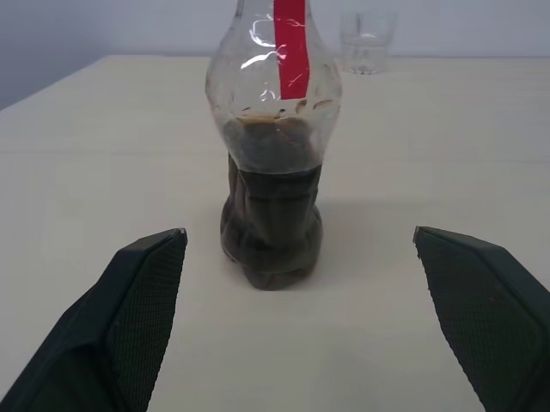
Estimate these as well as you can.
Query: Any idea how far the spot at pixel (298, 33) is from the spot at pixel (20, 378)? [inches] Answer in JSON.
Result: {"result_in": 4.9}
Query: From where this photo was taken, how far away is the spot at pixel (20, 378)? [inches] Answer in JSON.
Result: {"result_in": 2.1}
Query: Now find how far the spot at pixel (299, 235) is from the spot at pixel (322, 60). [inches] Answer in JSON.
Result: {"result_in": 3.2}
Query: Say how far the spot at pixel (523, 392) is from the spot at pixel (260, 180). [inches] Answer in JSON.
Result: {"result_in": 4.4}
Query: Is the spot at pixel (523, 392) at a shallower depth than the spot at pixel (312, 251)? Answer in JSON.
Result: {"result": true}
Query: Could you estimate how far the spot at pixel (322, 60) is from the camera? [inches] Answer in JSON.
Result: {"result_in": 5.3}
